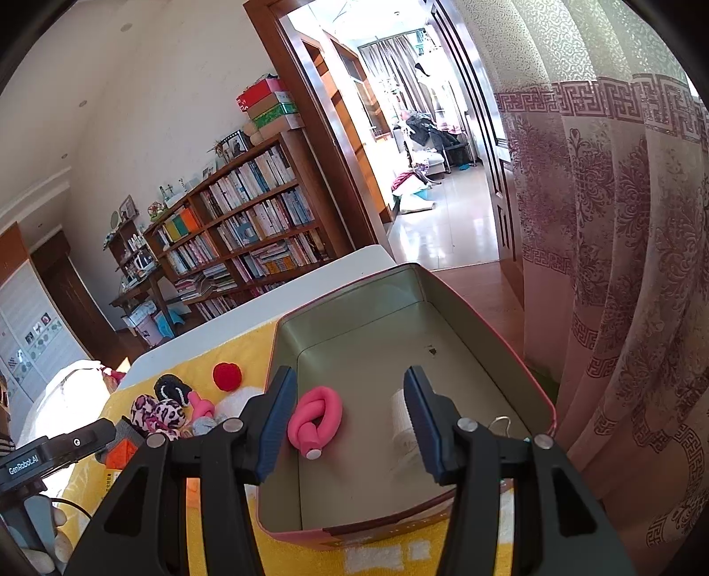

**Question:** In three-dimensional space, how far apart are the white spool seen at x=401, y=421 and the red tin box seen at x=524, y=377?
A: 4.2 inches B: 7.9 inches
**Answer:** A

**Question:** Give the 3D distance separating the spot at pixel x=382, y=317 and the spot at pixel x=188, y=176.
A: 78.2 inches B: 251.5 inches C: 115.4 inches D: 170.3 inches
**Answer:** A

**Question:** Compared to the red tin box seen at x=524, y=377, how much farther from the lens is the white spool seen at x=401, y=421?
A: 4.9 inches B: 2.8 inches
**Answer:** B

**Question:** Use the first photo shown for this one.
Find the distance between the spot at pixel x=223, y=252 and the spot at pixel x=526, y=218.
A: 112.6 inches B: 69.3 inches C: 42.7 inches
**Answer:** B

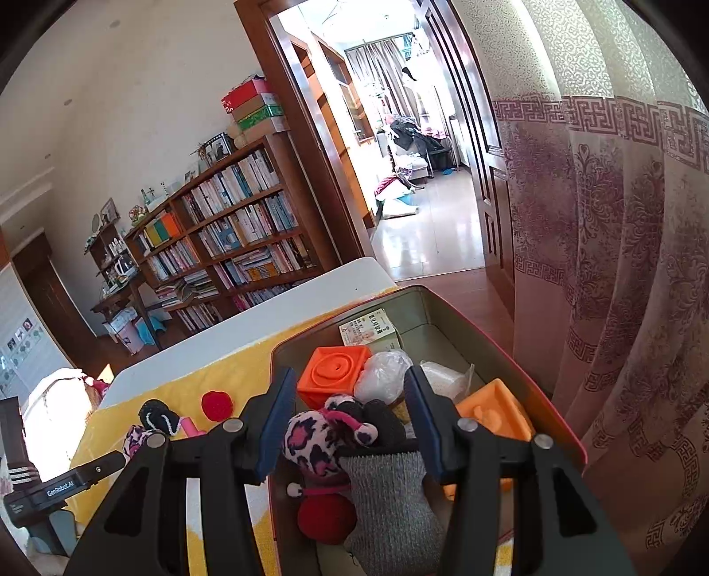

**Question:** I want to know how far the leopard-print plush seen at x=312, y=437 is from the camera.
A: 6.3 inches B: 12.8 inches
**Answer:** A

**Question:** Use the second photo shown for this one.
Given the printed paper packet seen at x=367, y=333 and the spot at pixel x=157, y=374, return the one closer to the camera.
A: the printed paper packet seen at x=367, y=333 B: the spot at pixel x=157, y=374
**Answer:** A

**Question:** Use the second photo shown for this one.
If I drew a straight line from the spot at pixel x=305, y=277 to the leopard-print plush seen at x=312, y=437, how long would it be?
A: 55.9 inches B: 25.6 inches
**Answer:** A

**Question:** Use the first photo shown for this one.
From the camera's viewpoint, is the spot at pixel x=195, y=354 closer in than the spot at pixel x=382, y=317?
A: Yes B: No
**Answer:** B

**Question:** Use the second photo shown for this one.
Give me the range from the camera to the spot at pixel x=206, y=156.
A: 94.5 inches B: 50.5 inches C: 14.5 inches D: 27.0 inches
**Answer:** B

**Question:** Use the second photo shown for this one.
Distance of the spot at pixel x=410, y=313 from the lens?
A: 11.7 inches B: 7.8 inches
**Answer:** A

